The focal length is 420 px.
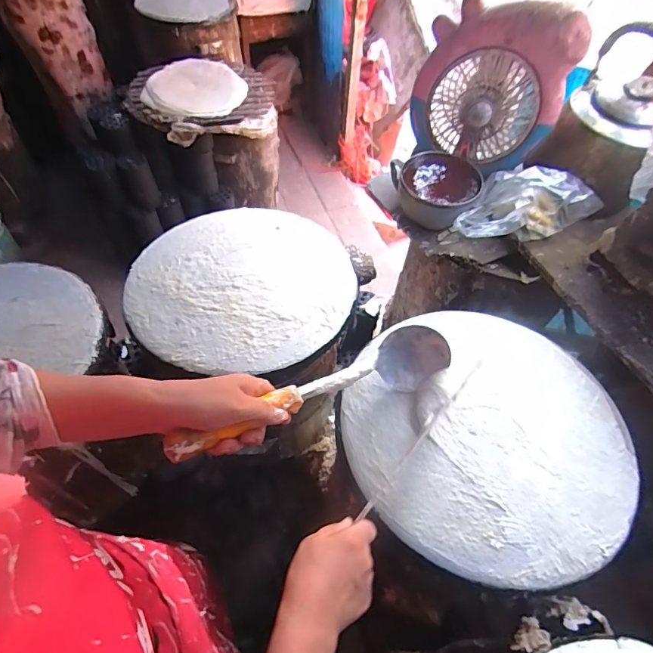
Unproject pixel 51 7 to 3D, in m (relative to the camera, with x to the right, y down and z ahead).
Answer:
(-1.001, -1.153, 1.566)

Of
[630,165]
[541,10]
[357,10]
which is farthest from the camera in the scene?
[357,10]

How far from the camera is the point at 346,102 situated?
2.391 m

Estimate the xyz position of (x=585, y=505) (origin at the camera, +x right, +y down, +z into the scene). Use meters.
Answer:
(0.309, 0.215, 0.503)

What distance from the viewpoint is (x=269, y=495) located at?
1410 mm

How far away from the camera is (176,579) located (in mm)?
473

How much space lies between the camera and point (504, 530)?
481mm

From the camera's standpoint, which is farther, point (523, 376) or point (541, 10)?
point (541, 10)

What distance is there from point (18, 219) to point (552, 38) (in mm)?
2058

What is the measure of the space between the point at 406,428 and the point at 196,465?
576mm

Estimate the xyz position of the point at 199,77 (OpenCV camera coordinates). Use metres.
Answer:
(-0.460, -0.891, 1.553)

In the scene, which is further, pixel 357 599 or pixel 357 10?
pixel 357 10

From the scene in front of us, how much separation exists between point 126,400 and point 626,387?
0.858 m

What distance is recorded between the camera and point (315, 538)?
0.407 m

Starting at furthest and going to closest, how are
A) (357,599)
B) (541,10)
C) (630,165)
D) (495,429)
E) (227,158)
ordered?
1. (227,158)
2. (630,165)
3. (541,10)
4. (495,429)
5. (357,599)

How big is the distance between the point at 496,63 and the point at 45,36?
177.8 cm

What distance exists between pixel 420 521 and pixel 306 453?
0.489 metres

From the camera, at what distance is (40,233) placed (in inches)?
72.82

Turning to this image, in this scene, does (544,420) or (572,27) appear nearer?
(544,420)

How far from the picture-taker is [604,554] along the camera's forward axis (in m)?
0.476

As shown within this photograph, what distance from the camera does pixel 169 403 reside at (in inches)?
13.77

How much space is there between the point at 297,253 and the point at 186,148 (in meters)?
1.013

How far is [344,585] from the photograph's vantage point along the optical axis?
1.229 ft
